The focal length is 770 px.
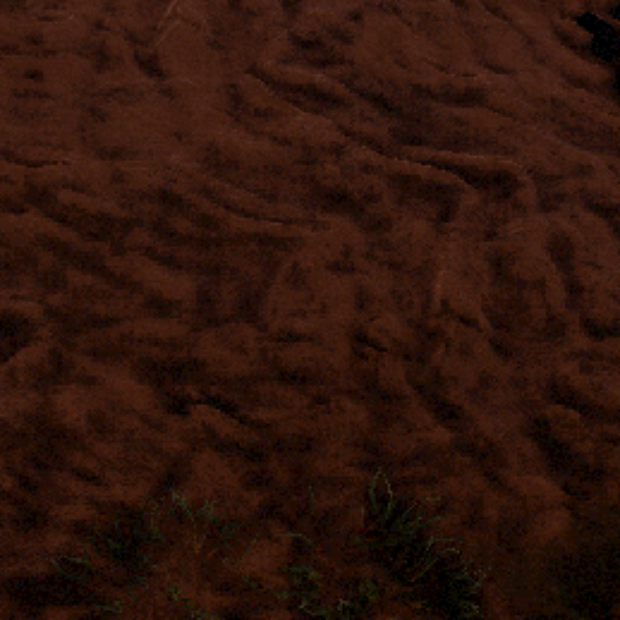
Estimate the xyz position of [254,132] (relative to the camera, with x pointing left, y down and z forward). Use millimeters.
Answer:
(141, -481, 2295)

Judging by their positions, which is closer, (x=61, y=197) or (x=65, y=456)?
(x=65, y=456)

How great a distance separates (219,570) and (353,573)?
0.79 feet

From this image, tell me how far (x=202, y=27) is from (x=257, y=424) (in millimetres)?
1528

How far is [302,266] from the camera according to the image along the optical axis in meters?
1.91

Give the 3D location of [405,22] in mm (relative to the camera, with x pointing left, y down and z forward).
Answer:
(-357, -990, 2867)

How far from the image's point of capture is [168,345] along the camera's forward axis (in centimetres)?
169

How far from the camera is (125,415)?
154 cm

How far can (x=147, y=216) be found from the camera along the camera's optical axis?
1.98 meters

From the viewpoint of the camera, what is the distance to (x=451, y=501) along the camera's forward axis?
4.85ft

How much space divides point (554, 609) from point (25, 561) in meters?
0.94

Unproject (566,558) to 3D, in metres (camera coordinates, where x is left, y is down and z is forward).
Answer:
(-0.51, 0.49, 1.41)

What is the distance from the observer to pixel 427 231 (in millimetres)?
2061

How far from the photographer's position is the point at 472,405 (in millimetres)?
1653

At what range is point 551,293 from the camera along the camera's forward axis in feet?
6.36

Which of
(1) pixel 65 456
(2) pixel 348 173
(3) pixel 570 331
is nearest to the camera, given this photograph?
(1) pixel 65 456

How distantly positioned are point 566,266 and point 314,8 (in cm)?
132

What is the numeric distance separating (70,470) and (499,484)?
0.84 metres

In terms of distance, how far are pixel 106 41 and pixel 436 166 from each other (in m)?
1.04

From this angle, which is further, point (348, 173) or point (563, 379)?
point (348, 173)

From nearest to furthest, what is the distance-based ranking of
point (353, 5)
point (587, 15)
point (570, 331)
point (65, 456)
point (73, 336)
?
point (65, 456)
point (73, 336)
point (570, 331)
point (353, 5)
point (587, 15)

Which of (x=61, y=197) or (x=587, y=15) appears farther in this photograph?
(x=587, y=15)

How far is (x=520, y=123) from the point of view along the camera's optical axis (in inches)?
98.7
